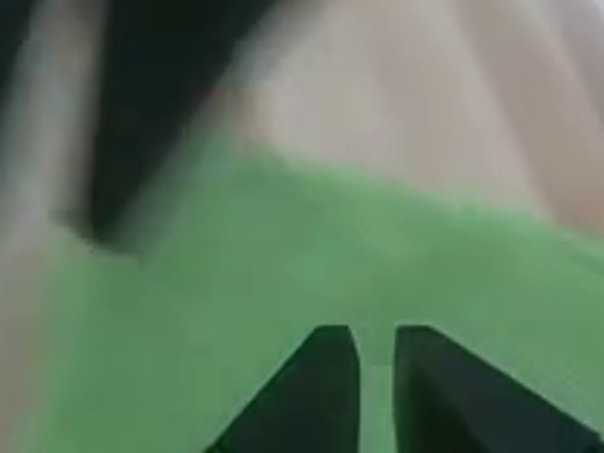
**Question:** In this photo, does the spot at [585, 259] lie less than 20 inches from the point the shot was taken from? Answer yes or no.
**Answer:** yes

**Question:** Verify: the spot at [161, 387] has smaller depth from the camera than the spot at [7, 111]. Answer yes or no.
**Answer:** no

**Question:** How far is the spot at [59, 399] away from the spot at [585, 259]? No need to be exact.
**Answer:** ~6 inches

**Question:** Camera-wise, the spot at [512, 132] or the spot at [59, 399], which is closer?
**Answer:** the spot at [59, 399]

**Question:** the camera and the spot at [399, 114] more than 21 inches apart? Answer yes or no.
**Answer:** no

